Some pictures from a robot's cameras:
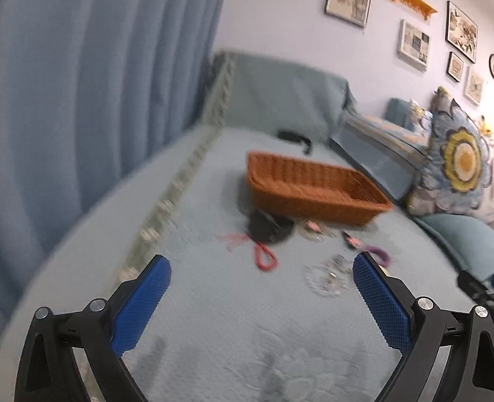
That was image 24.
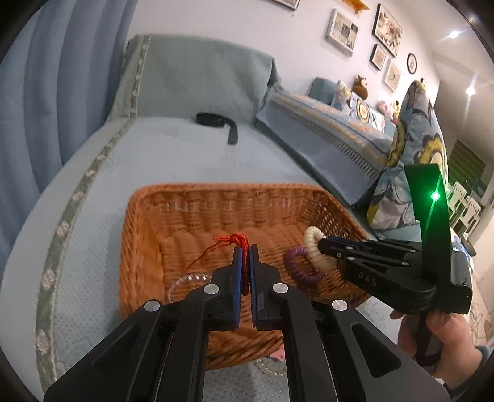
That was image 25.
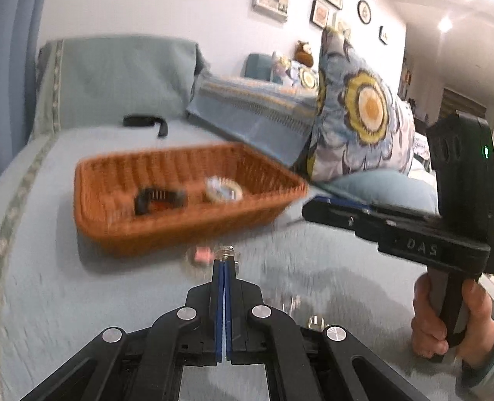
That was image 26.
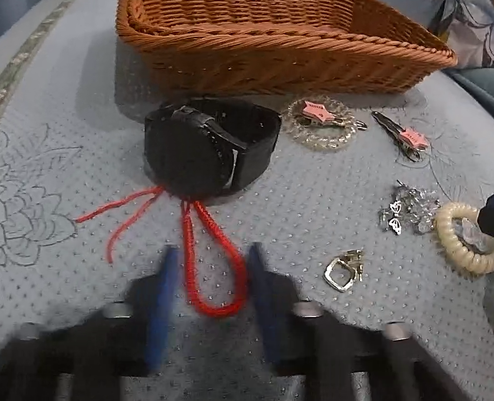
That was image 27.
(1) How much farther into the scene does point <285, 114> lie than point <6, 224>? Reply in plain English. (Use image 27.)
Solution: Point <285, 114> is farther from the camera than point <6, 224> by 7.4 centimetres.
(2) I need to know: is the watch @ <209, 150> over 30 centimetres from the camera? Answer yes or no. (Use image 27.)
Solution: No
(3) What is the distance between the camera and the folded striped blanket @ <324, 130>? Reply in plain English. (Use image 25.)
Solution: The folded striped blanket @ <324, 130> appears at a camera distance of 57.5 centimetres.
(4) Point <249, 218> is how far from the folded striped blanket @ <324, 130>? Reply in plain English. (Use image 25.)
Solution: The real-world distance between the folded striped blanket @ <324, 130> and point <249, 218> is approximately 48.9 centimetres.
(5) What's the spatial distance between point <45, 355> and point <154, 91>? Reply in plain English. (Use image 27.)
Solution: Taking depth into account, point <45, 355> and point <154, 91> are 19.2 centimetres apart.
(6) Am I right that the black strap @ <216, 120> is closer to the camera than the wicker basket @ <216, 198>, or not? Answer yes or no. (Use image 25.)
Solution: No
